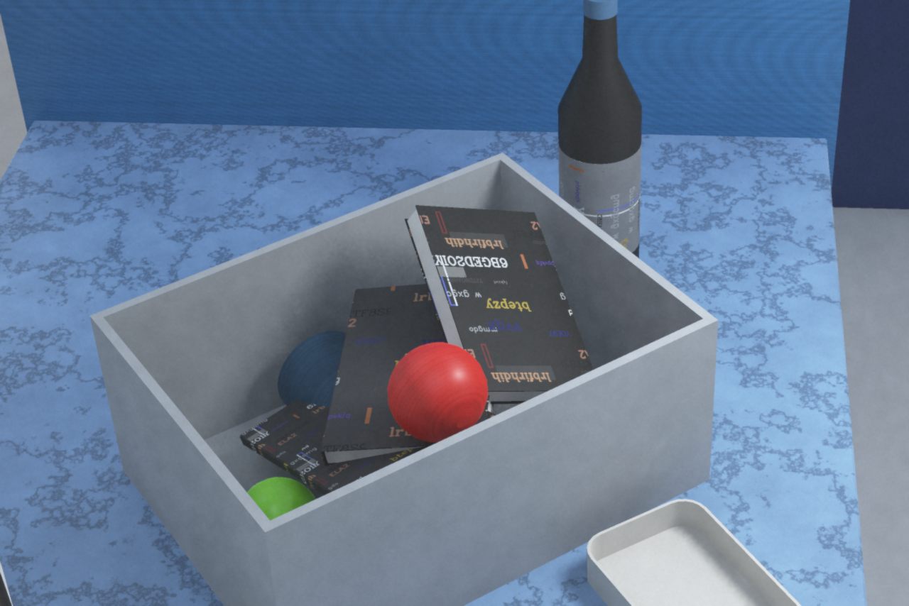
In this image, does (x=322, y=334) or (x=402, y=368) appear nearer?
(x=402, y=368)

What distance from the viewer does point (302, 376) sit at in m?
1.52

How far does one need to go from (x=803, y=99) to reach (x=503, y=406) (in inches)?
21.05

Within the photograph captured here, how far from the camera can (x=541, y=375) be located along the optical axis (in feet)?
4.71

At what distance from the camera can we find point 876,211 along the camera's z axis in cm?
321.8

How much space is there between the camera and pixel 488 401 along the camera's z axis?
4.605 ft

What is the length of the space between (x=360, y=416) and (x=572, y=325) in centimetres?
19.8

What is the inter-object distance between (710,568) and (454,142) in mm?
676

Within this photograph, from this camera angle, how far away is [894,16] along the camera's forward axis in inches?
117.54

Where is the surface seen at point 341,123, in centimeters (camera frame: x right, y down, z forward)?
(-12.3, -19.7, 196.4)

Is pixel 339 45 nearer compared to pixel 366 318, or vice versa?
pixel 366 318

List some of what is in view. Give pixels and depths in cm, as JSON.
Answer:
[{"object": "book", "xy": [499, 298], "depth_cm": 146.0}]

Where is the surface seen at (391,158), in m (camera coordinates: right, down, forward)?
(-0.067, -0.154, 1.912)

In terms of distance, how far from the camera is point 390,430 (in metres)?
1.40

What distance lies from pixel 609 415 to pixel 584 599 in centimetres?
14.7

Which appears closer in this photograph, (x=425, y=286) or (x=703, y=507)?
(x=703, y=507)

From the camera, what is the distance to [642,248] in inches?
69.39

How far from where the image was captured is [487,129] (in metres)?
1.95
